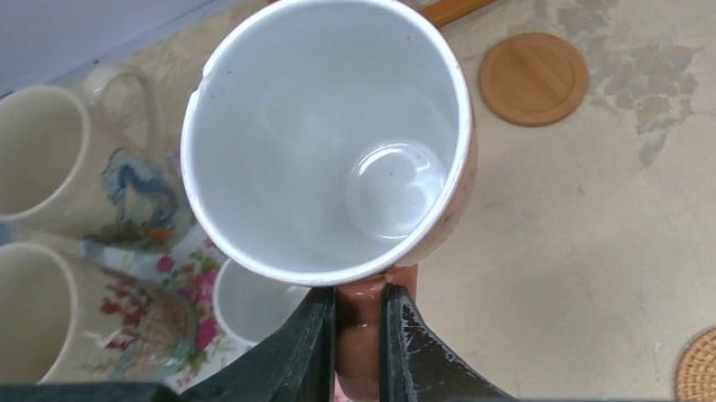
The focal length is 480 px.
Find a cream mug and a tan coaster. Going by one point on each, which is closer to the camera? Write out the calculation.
Cream mug: pixel (75, 187), depth ≈ 29.2 cm
Tan coaster: pixel (533, 73), depth ≈ 41.0 cm
Comparison: 29.2 < 41.0
Closer to the camera: cream mug
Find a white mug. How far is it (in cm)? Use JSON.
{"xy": [329, 142], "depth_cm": 16.3}
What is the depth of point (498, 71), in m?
0.41
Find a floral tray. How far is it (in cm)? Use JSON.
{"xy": [184, 269], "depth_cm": 40.8}
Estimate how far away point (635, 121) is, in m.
0.39
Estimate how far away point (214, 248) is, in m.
0.41
